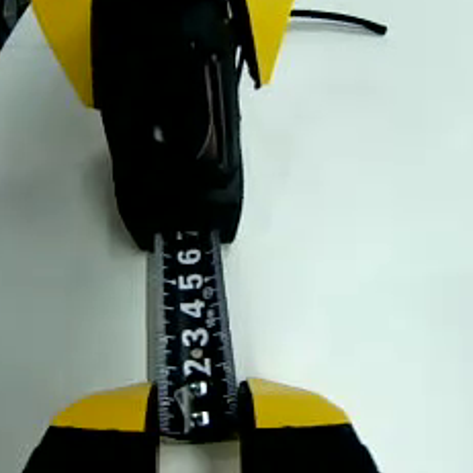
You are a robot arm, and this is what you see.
The real width of the numbered blade at pixel (189, 324) is roughly 0.02 m.
